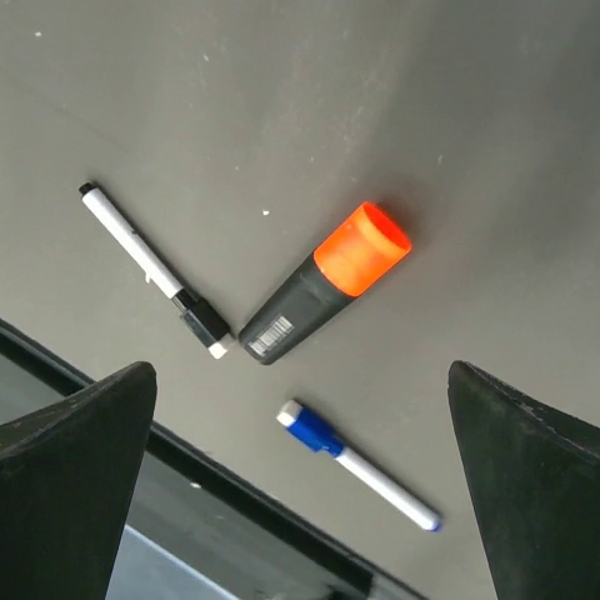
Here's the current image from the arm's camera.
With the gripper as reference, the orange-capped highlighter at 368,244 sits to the right.
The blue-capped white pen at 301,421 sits 26.7 centimetres from the camera.
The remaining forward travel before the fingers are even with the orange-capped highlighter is 5.8 centimetres.
